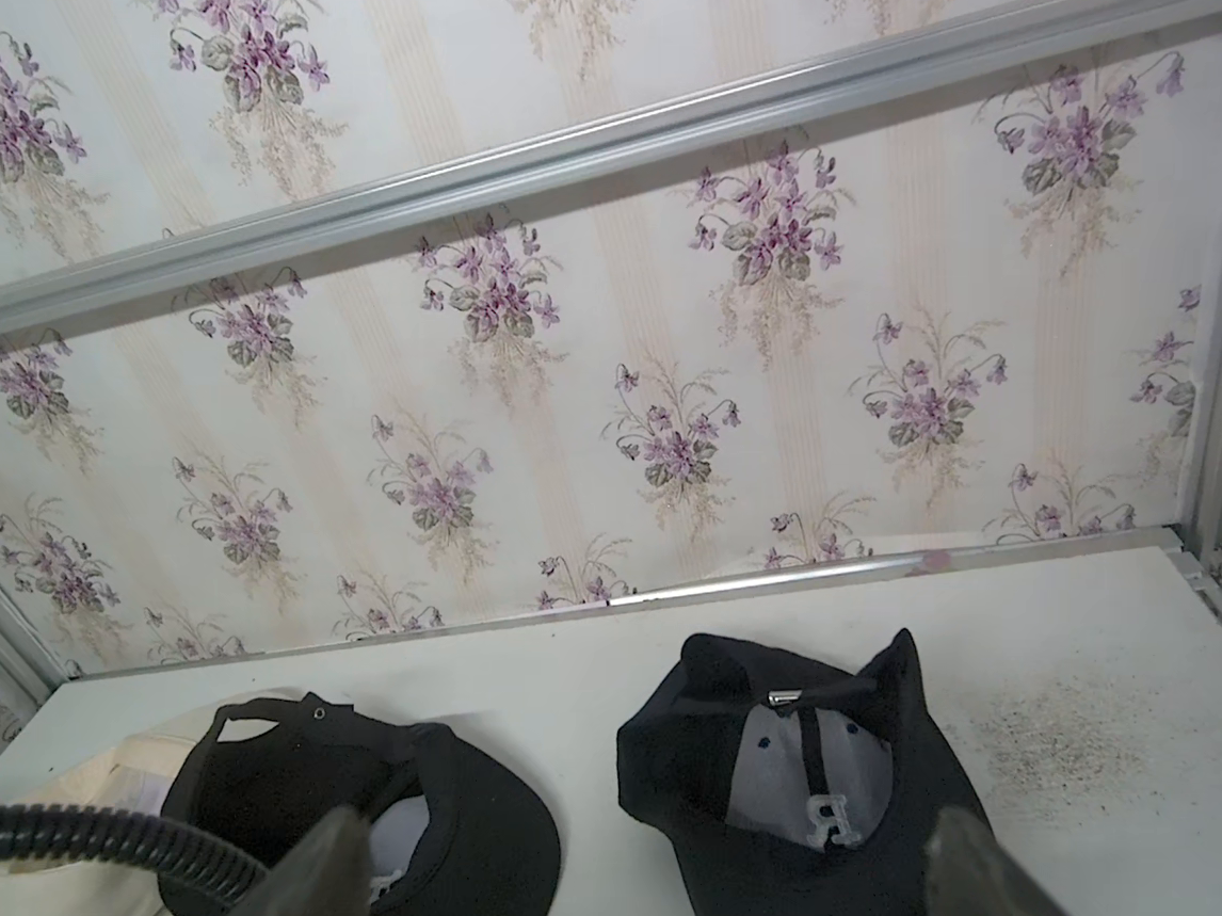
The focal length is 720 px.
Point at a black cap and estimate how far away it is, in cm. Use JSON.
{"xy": [808, 909], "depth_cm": 40.7}
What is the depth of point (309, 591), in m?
0.757
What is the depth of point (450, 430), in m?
0.660
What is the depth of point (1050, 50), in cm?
44.1
